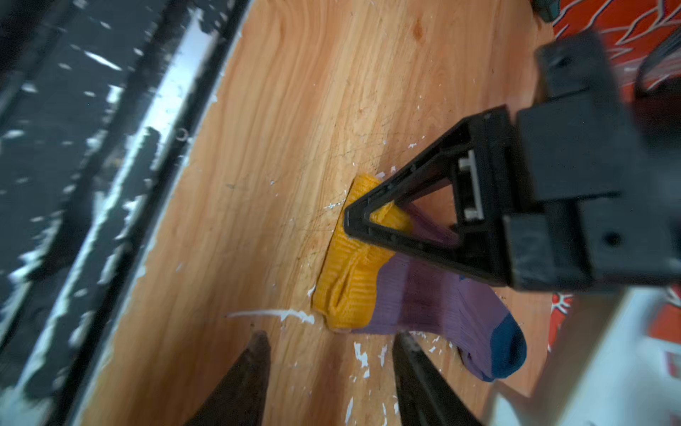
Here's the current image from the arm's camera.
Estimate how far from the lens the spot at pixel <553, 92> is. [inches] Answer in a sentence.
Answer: Along the camera's viewing axis, the spot at pixel <553, 92> is 2.7 in out.
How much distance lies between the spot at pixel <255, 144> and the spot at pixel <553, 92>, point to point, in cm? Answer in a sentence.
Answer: The estimated distance from the spot at pixel <553, 92> to the spot at pixel <255, 144> is 11.3 cm.
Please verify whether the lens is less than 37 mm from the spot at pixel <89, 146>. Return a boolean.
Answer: false
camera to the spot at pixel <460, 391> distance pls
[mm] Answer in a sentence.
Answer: The distance from the camera to the spot at pixel <460, 391> is 258 mm.
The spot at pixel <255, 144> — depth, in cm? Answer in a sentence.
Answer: The distance between the lens and the spot at pixel <255, 144> is 11.7 cm.
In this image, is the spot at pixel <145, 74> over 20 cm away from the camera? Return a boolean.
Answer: false
